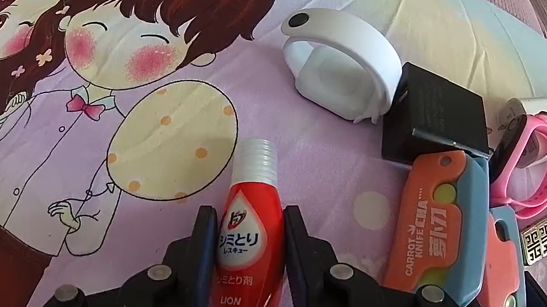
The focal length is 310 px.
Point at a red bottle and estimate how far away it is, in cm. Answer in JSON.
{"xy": [248, 283], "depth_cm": 9.4}
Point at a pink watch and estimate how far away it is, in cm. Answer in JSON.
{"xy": [503, 162], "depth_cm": 11.1}
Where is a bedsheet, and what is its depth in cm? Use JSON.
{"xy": [87, 92], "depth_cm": 15.6}
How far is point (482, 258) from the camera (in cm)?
8.3
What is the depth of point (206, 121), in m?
0.146
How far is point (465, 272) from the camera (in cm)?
8.2
